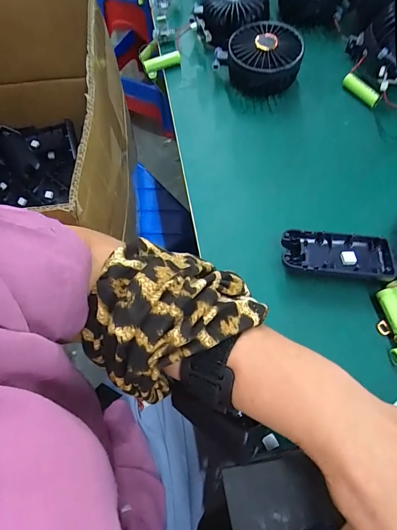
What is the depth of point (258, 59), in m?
0.39
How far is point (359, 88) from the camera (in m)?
0.40
